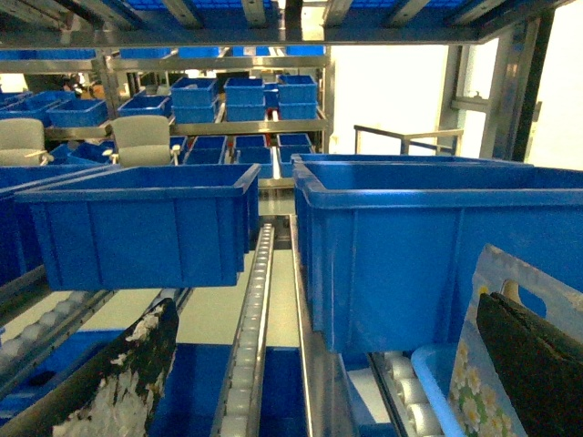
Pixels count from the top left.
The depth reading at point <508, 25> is 76 centimetres.
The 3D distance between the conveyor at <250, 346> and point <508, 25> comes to 82 centimetres.
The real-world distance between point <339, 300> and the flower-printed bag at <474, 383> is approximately 13 centimetres.
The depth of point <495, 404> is 26 centimetres.
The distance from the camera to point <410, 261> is 35 centimetres.
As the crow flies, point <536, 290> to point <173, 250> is 51 centimetres.
